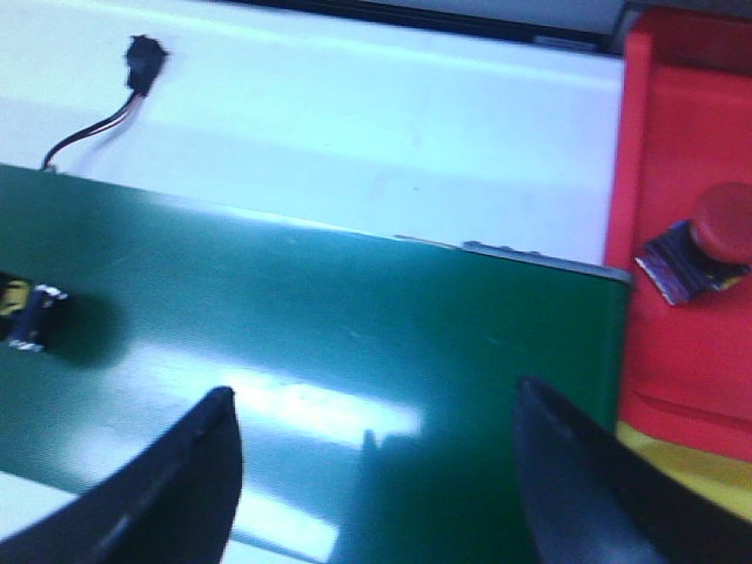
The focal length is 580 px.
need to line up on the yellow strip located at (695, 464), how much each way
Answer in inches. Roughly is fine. right: 6 inches / down: 5 inches
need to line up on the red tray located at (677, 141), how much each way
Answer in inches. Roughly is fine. right: 7 inches / up: 1 inch
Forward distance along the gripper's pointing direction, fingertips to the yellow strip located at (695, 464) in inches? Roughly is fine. around 6 inches
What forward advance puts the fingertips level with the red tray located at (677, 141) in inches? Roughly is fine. around 10 inches
